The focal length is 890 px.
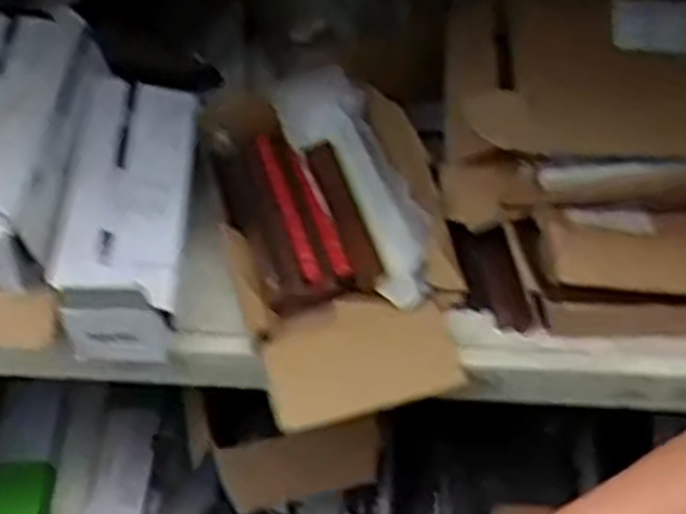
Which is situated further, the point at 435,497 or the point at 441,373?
the point at 435,497

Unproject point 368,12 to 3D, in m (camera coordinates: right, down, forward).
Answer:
(0.027, -0.263, 0.969)

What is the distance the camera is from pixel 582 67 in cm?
85.5

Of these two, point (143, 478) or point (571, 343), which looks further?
point (143, 478)

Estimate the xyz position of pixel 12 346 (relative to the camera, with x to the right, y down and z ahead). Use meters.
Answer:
(-0.260, 0.070, 0.685)

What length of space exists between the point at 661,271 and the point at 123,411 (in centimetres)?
83.9

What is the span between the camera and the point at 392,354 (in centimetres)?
72.8

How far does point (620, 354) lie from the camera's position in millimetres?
731

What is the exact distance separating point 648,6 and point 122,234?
0.461m

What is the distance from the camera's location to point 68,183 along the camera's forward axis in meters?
0.719

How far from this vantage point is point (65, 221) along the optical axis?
69.9cm

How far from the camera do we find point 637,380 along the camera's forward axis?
732 mm

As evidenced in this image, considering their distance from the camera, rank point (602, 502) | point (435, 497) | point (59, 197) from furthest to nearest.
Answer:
point (435, 497)
point (59, 197)
point (602, 502)

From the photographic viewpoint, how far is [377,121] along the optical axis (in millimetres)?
814

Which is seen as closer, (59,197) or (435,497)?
(59,197)

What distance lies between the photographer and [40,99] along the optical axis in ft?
2.371

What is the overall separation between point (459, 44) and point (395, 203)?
16.5 centimetres

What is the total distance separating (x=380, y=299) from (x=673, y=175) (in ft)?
0.836

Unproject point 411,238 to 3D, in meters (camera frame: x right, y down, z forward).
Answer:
(0.057, -0.015, 0.747)

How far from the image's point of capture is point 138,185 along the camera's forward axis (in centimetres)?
74.6

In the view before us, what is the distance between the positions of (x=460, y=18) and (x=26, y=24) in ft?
1.271

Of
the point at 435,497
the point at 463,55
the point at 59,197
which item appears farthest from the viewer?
the point at 435,497

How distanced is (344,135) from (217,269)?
17.2 centimetres
